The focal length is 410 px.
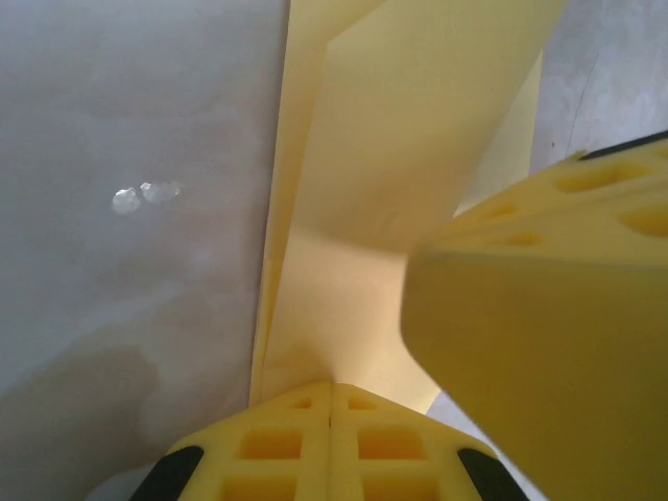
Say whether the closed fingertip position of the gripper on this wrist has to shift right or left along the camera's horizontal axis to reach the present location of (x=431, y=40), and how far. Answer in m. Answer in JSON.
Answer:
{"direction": "right", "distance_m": 0.021}

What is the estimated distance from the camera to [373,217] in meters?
0.090

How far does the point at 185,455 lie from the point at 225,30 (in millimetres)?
70

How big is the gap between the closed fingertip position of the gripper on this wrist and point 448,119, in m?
0.071

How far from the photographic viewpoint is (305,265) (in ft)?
0.277

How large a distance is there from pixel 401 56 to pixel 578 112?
0.105m

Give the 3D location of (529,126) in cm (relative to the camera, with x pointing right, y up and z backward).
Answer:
(6.6, 4.1, -13.3)

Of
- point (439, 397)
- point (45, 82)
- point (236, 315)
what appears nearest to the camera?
point (45, 82)

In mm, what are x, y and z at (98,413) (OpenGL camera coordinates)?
(-38, -26, -67)

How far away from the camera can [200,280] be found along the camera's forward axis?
0.243ft

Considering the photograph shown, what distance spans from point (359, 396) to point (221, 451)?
0.030 meters

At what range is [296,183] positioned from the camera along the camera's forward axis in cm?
8.0

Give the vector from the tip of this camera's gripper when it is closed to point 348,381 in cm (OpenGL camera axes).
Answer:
(0.4, 0.4, -0.3)

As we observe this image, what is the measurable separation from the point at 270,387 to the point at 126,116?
0.057 m

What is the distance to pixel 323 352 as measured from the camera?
0.300 feet

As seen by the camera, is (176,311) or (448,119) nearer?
(176,311)

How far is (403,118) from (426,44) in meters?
0.016

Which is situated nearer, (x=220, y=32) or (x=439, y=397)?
(x=220, y=32)

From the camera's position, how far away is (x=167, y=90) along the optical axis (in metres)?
0.066

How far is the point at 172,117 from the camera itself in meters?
0.067

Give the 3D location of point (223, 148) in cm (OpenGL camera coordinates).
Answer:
(-1.8, 1.9, -7.3)

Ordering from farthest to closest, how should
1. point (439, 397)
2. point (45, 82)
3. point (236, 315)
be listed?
point (439, 397) > point (236, 315) > point (45, 82)

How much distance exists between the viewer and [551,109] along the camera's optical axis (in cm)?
14.0

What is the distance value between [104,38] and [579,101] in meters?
0.159

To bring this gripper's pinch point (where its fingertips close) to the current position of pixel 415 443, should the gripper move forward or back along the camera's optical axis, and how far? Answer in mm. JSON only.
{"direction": "back", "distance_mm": 24}

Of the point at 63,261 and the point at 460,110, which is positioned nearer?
the point at 63,261

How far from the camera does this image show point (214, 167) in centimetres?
7.3
